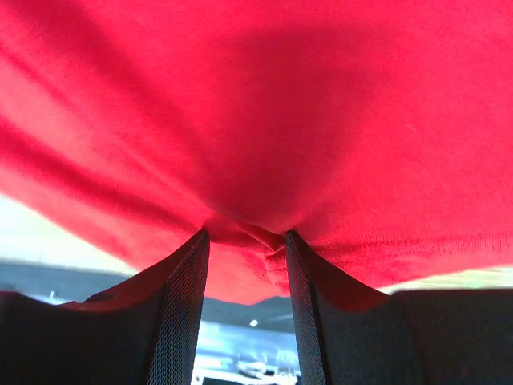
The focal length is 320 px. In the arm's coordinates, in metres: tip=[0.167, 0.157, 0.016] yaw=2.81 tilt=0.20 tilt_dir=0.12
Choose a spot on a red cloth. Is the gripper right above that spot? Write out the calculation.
Red cloth: at (348, 123)
Going straight down, the gripper lands at: (245, 235)
Offset right in the picture ≈ 0.034 m
Offset up in the picture ≈ 0.065 m
Picture right, in the arm's axes = (cos(yaw), sin(yaw)) = (cos(2.81), sin(2.81)) = (-0.946, 0.326)
Picture up, in the arm's axes = (-sin(yaw), cos(yaw)) = (-0.326, -0.946)
Move = offset right · picture right + offset up · picture up = 0.034 · (-0.946, 0.326) + 0.065 · (-0.326, -0.946) = (-0.053, -0.050) m
Target = tip + move = (0.167, 0.157) + (-0.053, -0.050) = (0.114, 0.107) m
Distance to move = √((-0.053)² + (-0.050)²) = 0.073 m
Lined up (within 0.02 m)? 0.073 ≥ 0.02, so no
